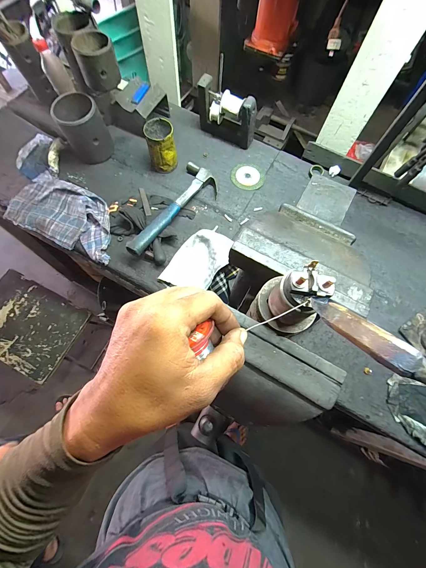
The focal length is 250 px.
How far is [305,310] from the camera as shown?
0.815ft

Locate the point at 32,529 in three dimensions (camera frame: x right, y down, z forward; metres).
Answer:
(-0.151, 0.205, 0.208)

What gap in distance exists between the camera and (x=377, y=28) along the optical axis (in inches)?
21.74

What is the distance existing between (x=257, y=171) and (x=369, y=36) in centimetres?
36.7

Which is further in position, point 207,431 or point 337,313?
point 207,431

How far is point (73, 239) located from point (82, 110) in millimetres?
334

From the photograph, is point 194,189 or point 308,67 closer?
point 194,189

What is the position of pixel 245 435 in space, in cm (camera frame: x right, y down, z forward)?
(15.7, 74.6, 122.2)

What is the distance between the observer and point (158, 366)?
156 mm

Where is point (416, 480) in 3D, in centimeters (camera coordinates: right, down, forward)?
(96.4, 93.3, 118.1)

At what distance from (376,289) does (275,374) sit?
498 mm

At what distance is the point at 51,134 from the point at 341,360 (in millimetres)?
1139

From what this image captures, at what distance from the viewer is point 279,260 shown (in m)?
0.342

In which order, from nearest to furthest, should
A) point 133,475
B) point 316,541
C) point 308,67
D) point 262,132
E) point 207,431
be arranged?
point 207,431, point 133,475, point 262,132, point 316,541, point 308,67

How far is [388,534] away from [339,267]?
1547mm

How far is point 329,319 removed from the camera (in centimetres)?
21.2

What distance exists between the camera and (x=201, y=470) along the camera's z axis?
0.452m

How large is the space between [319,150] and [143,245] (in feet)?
1.953

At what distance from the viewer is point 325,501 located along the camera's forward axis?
45.52 inches

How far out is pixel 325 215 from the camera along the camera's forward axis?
51.5 cm

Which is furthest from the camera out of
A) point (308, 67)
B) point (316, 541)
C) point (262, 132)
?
point (308, 67)

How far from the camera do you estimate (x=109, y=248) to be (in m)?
0.650

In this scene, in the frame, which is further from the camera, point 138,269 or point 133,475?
point 138,269
